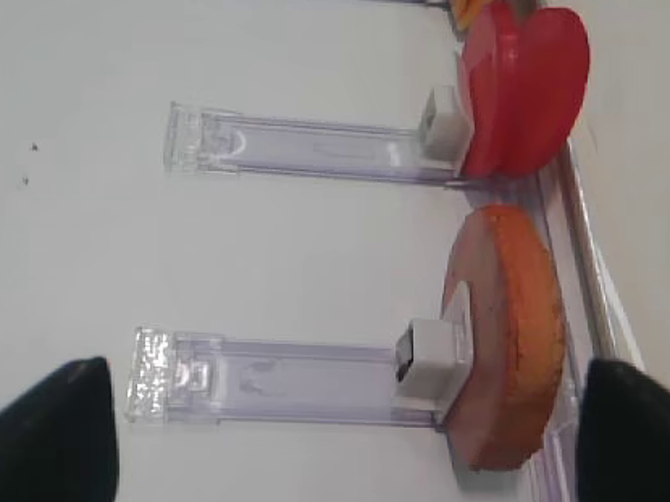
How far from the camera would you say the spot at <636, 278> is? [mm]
approximately 379 mm
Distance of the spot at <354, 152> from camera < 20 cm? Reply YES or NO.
NO
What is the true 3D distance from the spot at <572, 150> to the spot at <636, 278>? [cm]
approximately 7.1 cm
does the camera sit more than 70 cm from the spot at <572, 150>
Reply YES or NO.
NO
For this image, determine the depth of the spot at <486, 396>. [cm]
approximately 26.8 cm
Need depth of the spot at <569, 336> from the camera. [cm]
approximately 35.6 cm
